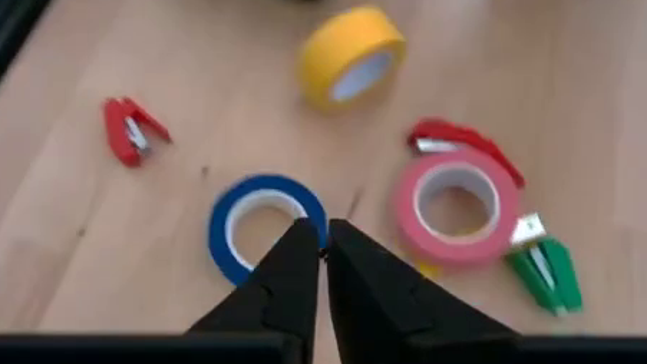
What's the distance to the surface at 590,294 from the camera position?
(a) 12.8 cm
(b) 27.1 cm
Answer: b
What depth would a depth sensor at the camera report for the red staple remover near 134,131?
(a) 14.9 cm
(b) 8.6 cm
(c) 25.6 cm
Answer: c
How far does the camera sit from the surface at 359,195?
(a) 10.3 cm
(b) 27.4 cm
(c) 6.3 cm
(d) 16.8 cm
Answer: b
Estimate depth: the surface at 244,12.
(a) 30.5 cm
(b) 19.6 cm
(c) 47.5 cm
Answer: a
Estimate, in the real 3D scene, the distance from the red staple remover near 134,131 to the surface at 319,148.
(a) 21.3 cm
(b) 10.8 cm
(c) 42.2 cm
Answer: b
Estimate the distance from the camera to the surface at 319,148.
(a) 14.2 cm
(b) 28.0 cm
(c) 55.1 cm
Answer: b
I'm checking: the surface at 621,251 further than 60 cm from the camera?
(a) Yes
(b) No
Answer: b
